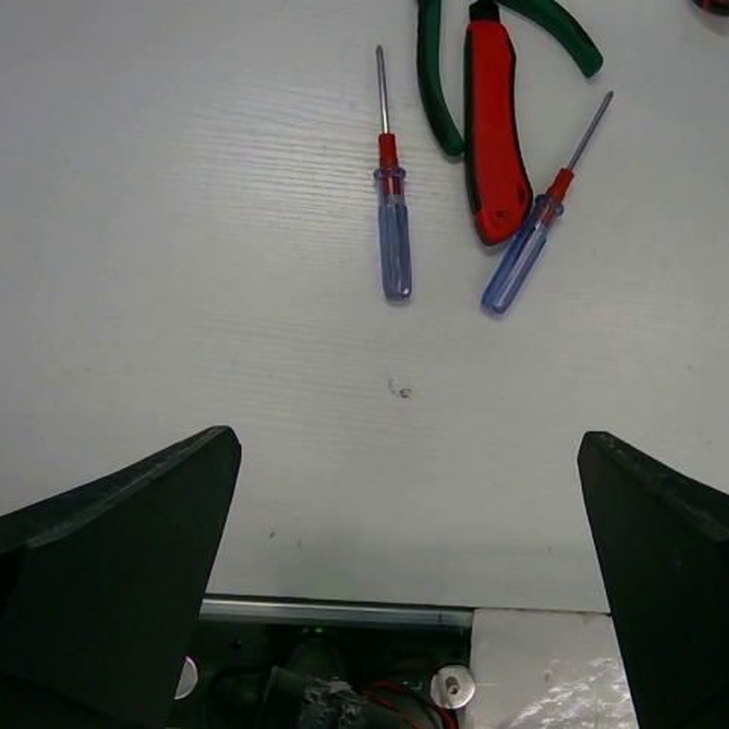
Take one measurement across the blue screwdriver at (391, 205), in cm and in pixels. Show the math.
Physical span ≈ 16.0 cm
Opposite edges: (381, 46), (397, 299)
Apparent span = √((397 - 381)² + (299 - 46)²) = 254 px
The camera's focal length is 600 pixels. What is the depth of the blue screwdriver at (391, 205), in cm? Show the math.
Depth = focal length · physical span / apparent span = 600 · 16.0 / 254 = 37.8 cm
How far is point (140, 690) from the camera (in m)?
0.10
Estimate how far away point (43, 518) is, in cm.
8.7
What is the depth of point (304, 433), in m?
0.37
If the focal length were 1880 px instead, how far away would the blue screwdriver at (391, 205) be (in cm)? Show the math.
Depth = focal length · physical span / apparent span = 1880 · 16.0 / 254 = 118.4 cm
